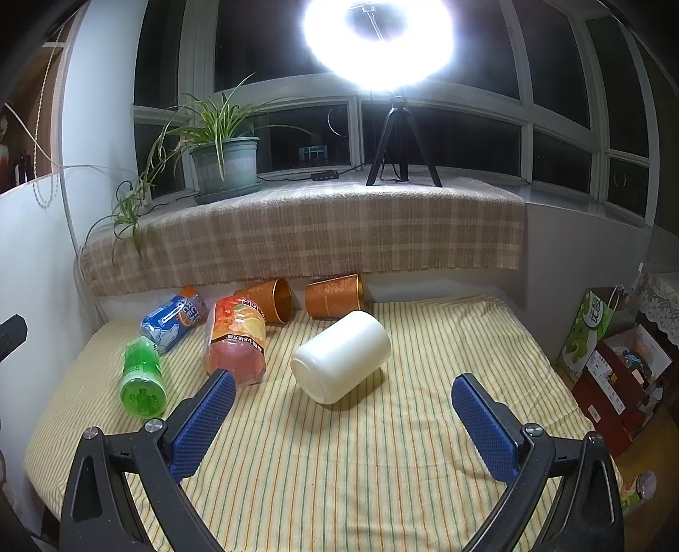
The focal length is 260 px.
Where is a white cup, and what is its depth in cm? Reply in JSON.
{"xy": [345, 353], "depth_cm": 25.7}
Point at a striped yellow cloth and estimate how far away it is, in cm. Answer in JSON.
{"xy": [382, 468], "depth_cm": 20.0}
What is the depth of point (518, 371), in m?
0.28
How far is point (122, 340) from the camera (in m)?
0.38
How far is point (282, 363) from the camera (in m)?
0.33
